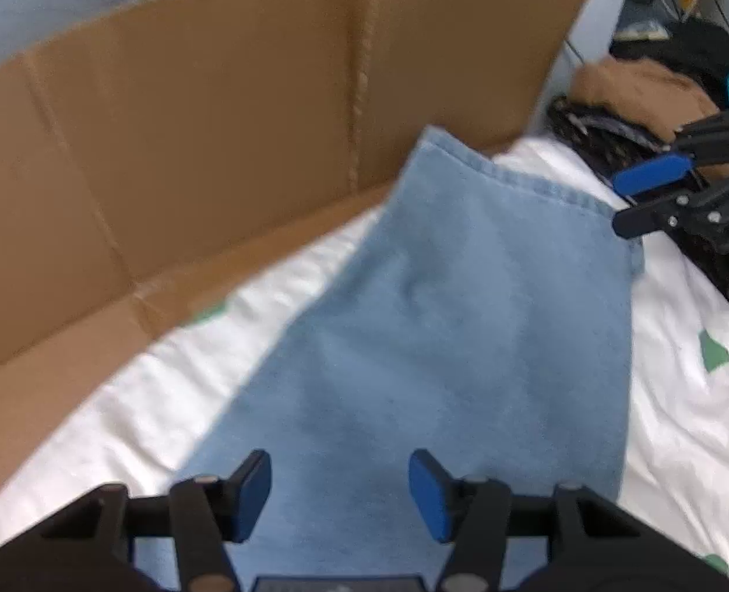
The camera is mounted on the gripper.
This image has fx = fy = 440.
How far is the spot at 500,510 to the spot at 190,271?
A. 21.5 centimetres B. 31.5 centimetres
B

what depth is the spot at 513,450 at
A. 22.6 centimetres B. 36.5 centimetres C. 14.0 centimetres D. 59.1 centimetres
A

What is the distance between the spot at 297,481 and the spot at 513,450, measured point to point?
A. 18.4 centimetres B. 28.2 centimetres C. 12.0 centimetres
C

